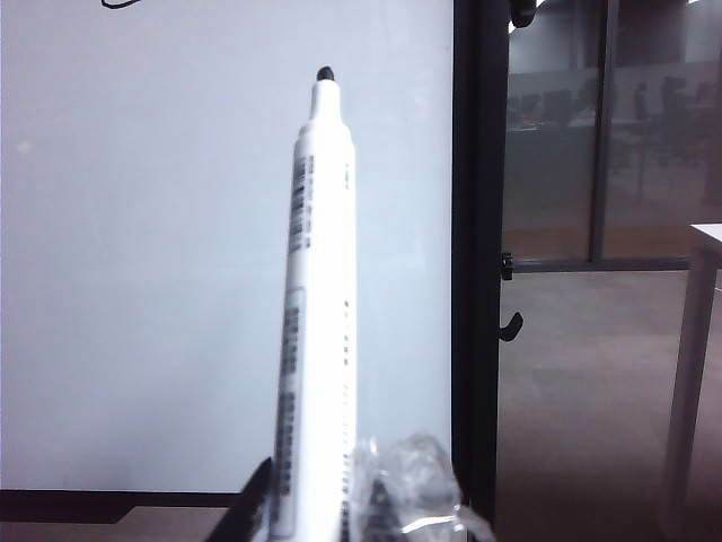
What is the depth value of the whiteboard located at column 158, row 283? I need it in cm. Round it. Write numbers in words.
forty-four centimetres
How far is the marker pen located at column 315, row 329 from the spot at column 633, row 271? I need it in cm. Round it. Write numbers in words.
three hundred twenty-seven centimetres
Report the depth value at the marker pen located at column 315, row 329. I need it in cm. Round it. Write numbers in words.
ten centimetres
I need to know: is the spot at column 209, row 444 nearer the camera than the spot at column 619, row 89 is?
yes
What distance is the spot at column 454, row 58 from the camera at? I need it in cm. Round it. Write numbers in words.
thirty-seven centimetres
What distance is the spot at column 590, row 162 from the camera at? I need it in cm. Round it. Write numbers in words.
two hundred seventy-six centimetres
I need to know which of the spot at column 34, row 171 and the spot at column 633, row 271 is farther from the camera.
the spot at column 633, row 271
